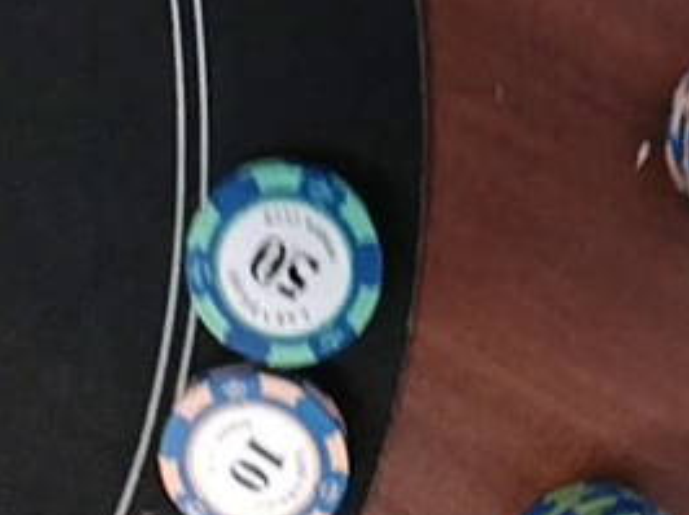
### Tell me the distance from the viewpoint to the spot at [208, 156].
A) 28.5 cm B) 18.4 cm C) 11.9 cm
B) 18.4 cm

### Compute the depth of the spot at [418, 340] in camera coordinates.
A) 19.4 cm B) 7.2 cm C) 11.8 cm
A) 19.4 cm

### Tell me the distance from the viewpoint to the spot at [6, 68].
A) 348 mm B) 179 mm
B) 179 mm

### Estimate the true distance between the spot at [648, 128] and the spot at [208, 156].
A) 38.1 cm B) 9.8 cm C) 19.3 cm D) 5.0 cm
B) 9.8 cm

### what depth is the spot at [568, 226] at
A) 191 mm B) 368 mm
A) 191 mm

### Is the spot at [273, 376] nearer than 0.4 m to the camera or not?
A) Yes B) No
A) Yes

